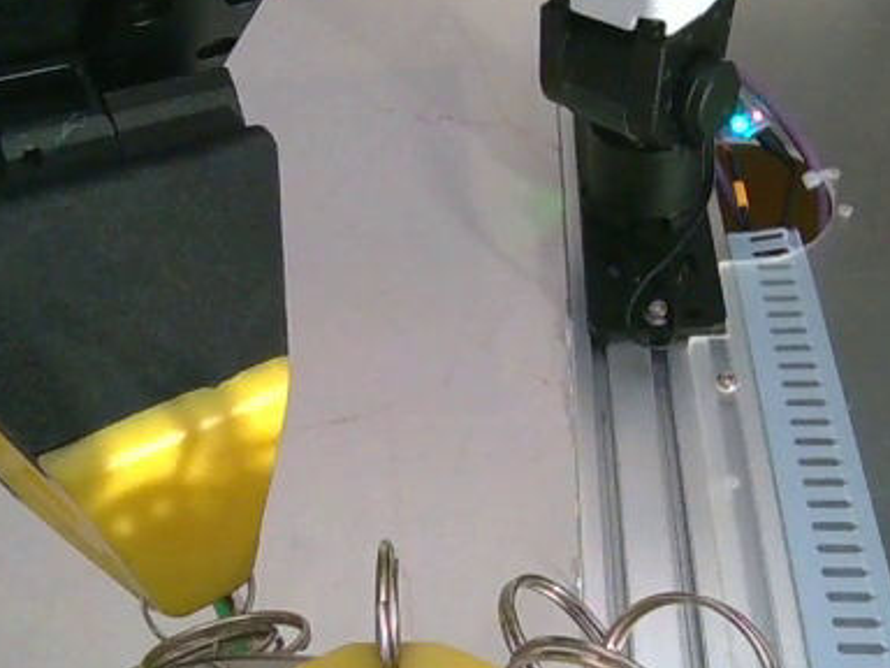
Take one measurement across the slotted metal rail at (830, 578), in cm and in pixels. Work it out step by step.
Actual span: about 4.2 cm
Endpoints: (792, 588), (887, 564)
Span in pixels = sqrt((887 - 792)^2 + (588 - 564)^2) = 98 px
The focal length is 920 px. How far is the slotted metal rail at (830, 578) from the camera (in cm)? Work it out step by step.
Depth = focal length * actual span / span in pixels = 920 * 4.2 / 98 = 39.4 cm
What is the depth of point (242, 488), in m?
0.13
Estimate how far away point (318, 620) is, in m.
0.41
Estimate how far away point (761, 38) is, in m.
0.60
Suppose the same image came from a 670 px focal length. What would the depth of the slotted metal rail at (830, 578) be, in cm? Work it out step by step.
Depth = focal length * actual span / span in pixels = 670 * 4.2 / 98 = 28.7 cm
